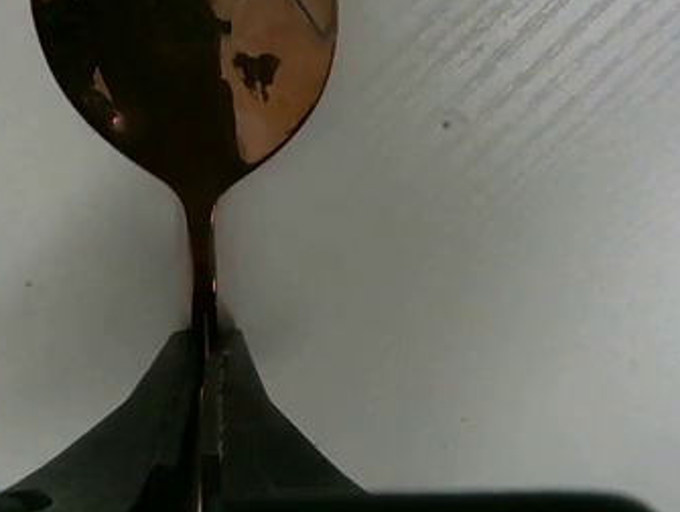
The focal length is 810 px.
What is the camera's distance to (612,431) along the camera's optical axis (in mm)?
172

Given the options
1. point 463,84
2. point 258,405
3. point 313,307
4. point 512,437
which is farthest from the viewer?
point 512,437

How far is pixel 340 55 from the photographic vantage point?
0.397 feet

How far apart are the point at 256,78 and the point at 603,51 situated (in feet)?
0.174

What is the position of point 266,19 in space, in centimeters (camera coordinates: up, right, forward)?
(3.3, -1.0, 11.0)

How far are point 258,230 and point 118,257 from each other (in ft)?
0.082

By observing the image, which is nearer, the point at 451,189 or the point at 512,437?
the point at 451,189

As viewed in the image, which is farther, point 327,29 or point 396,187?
point 396,187

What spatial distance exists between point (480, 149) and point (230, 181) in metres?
0.041

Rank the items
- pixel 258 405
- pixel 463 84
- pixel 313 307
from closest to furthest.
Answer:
pixel 258 405 → pixel 463 84 → pixel 313 307

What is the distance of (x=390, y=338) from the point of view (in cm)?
15.3

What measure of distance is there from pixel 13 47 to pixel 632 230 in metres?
0.107

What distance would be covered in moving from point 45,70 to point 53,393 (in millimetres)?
67

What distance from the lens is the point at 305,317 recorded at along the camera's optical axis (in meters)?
0.148

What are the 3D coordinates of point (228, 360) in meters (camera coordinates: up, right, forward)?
(-0.016, -0.018, 0.124)

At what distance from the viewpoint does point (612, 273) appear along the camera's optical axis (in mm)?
150

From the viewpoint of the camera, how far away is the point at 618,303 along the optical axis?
15.4 centimetres

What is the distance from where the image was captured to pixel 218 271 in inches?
5.55

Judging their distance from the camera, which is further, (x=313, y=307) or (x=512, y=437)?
(x=512, y=437)

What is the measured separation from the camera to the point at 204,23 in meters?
0.109

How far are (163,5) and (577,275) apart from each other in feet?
0.284

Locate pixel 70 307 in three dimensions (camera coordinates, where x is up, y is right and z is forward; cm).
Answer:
(-1.0, -4.9, 14.2)

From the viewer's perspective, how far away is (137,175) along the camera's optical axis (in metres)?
0.129
